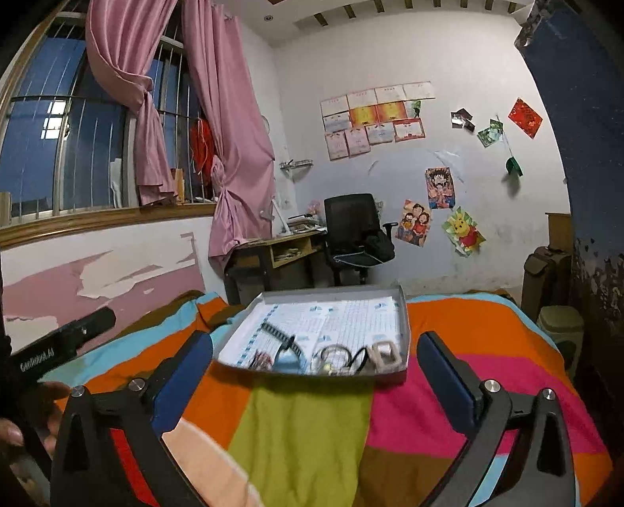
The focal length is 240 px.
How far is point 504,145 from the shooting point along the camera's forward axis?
4.962ft

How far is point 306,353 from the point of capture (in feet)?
1.337

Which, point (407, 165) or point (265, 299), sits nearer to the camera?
point (265, 299)

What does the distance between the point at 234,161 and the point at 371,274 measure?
5.089 ft

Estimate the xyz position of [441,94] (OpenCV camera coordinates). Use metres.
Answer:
(1.204, -1.503, 1.675)

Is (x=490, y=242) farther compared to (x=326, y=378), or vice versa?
(x=490, y=242)

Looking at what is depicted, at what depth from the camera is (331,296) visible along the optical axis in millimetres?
556

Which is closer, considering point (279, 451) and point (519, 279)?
point (279, 451)

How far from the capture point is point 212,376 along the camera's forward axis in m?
0.407

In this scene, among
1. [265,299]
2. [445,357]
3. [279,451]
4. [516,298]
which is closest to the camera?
[445,357]

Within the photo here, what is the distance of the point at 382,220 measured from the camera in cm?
213.7

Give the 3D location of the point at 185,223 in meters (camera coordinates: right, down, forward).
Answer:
(-0.704, -0.169, 1.218)

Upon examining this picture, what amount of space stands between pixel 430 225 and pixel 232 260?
1647 millimetres

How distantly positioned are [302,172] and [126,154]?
174.6 centimetres

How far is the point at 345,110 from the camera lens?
6.866 ft

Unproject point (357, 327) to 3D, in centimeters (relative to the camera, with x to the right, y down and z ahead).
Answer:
(8.7, 14.1, 44.2)

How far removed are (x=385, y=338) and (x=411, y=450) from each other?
8.19 inches

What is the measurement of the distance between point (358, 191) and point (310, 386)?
205.2cm

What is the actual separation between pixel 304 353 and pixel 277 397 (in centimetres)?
9.7

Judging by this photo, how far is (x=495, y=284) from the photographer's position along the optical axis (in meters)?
1.743

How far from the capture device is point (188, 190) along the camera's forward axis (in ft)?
4.250

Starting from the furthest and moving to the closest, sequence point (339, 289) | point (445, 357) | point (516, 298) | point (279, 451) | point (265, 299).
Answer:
point (516, 298)
point (265, 299)
point (339, 289)
point (279, 451)
point (445, 357)

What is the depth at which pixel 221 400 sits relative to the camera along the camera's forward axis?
13.74 inches
